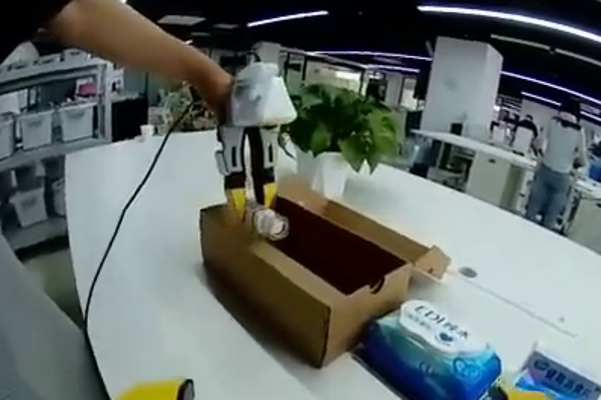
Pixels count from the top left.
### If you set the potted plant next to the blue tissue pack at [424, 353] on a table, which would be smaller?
blue tissue pack

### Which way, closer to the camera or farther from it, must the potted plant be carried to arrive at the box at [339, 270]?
closer

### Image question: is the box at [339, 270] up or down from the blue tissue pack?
up

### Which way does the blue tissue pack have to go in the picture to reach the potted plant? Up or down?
up

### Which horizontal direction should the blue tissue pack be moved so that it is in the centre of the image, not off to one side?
left

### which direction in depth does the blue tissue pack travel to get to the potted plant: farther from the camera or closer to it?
farther

